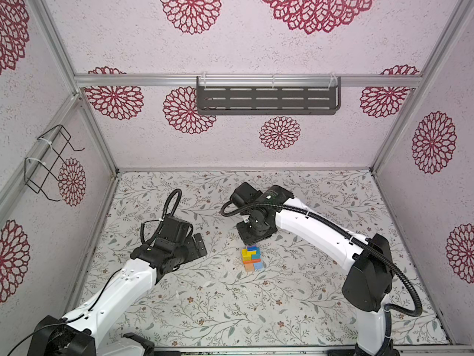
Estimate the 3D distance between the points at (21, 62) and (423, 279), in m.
1.408
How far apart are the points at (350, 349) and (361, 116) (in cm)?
82.2
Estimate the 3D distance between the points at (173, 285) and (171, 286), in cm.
0.7
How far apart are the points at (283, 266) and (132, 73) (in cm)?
83.3
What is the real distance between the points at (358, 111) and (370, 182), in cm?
31.8
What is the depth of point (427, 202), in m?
0.970
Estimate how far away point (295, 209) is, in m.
0.577
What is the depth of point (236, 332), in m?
0.817
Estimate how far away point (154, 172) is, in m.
1.234
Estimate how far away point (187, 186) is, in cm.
118.0
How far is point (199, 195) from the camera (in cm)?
115.4
